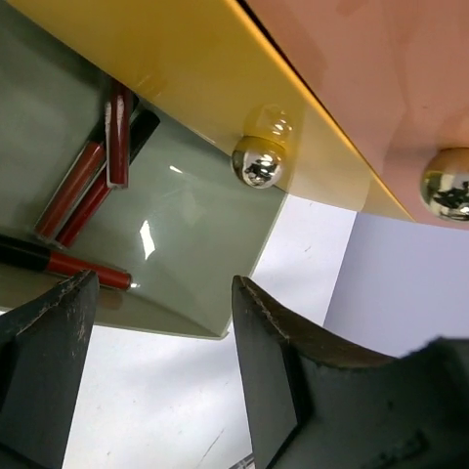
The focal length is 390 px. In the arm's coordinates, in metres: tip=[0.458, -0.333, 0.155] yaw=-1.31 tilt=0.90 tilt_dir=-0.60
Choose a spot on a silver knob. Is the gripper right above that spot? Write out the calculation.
Silver knob: pixel (456, 178)
Where the gripper would land: (42, 221)
Offset right in the image ~ 0.037 m
Offset up in the image ~ 0.047 m
Image right, in the arm's axes = (cos(yaw), sin(yaw)) = (cos(-1.31), sin(-1.31)) = (0.258, -0.966)
Image up, in the arm's axes = (-sin(yaw), cos(yaw)) = (0.966, 0.258)
Move = offset right * image right + offset up * image up = 0.037 * (0.258, -0.966) + 0.047 * (0.966, 0.258) = (0.055, -0.024) m
Goal = tip + move = (0.458, -0.333) + (0.055, -0.024) = (0.513, -0.357) m
Length of the move = sqrt(0.055**2 + (-0.024)**2) = 0.060 m
Lined up (within 0.02 m)? 0.060 >= 0.02, so no
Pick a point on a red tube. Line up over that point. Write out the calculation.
Red tube: pixel (62, 264)
Where the gripper would land: (42, 221)
Offset right in the image ~ 0.003 m
Offset up in the image ~ -0.024 m
Image right, in the arm's axes = (cos(yaw), sin(yaw)) = (cos(-1.31), sin(-1.31)) = (0.258, -0.966)
Image up, in the arm's axes = (-sin(yaw), cos(yaw)) = (0.966, 0.258)
Move = offset right * image right + offset up * image up = 0.003 * (0.258, -0.966) + (-0.024) * (0.966, 0.258) = (-0.022, -0.009) m
Goal = tip + move = (0.458, -0.333) + (-0.022, -0.009) = (0.436, -0.342) m
Length of the move = sqrt((-0.022)**2 + (-0.009)**2) = 0.024 m
Lined up to begin with (within 0.02 m)? 0.024 >= 0.02, so no
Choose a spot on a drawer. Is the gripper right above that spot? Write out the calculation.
Drawer: pixel (3, 109)
Where the gripper would land: (42, 221)
Offset right in the image ~ -0.016 m
Offset up in the image ~ 0.061 m
Image right, in the arm's axes = (cos(yaw), sin(yaw)) = (cos(-1.31), sin(-1.31)) = (0.258, -0.966)
Image up, in the arm's axes = (-sin(yaw), cos(yaw)) = (0.966, 0.258)
Move = offset right * image right + offset up * image up = -0.016 * (0.258, -0.966) + 0.061 * (0.966, 0.258) = (0.055, 0.031) m
Goal = tip + move = (0.458, -0.333) + (0.055, 0.031) = (0.513, -0.302) m
Length of the move = sqrt(0.055**2 + 0.031**2) = 0.063 m
Lined up (within 0.02 m)? 0.063 >= 0.02, so no
